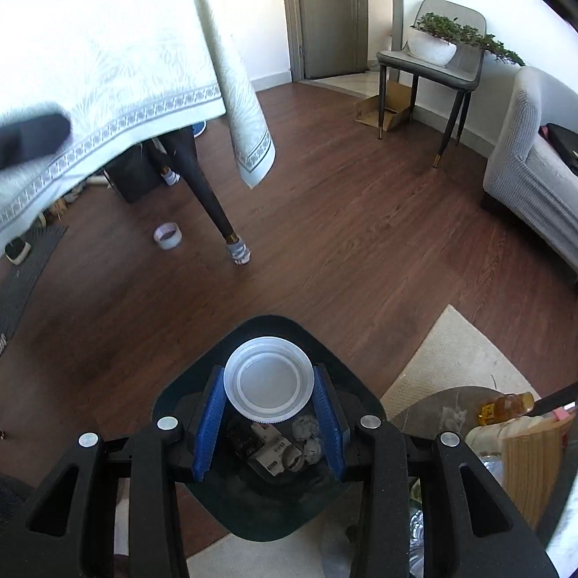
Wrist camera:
[request] If the arm swaps the places of the white plastic lid and the tape roll, which way does the tape roll travel in the image, right or left?
[reply] Right.
[request] Sliding a ruler held flat across the picture from its bottom edge upward, which of the tape roll or the white plastic lid does the ruler reach first?
[reply] The white plastic lid.
[request] Would a block dropped immediately to the image-right of the tape roll crowd the space between the tape roll and the white plastic lid?
[reply] Yes.
[request] Cutting a taut straight cable from the camera to each object, which object, the white plastic lid or the tape roll, gets the longer cable?
[reply] The tape roll.
[request] Cropping away the upper part of the picture bit by bit, which of the tape roll or the white plastic lid is the last to remain?
[reply] The white plastic lid.
